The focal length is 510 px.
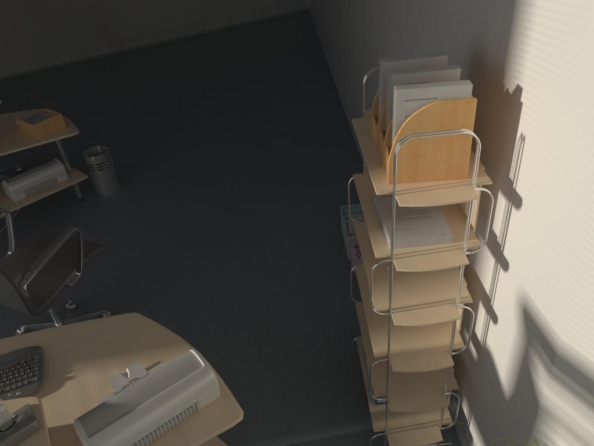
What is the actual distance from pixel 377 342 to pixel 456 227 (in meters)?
0.57

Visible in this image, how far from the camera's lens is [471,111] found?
4.77ft

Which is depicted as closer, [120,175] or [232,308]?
[232,308]

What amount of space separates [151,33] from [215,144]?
158 inches

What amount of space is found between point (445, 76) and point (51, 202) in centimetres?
382

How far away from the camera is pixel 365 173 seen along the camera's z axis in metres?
2.15

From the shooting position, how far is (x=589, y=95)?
114cm

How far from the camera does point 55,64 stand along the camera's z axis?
759 cm

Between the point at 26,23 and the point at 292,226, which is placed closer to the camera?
the point at 292,226

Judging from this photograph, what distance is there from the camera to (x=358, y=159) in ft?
15.0

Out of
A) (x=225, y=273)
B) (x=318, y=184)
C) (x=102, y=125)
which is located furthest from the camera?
(x=102, y=125)

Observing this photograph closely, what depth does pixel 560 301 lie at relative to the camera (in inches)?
53.7

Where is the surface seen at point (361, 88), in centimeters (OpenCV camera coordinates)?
(55, -114, 436)

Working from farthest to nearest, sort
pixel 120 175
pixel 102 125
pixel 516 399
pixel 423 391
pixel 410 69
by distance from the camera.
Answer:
pixel 102 125
pixel 120 175
pixel 423 391
pixel 516 399
pixel 410 69

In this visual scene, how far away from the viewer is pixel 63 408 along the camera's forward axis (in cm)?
179

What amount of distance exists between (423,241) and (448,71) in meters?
0.54

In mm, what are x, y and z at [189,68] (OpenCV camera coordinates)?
(-1459, -2100, 7013)

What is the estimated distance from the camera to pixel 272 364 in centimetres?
279

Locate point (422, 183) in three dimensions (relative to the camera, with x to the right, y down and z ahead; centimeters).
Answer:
(38, -12, 158)

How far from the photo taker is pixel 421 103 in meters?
1.46

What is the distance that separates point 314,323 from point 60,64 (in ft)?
21.4

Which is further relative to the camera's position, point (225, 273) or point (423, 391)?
point (225, 273)

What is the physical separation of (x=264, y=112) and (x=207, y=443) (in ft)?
13.3
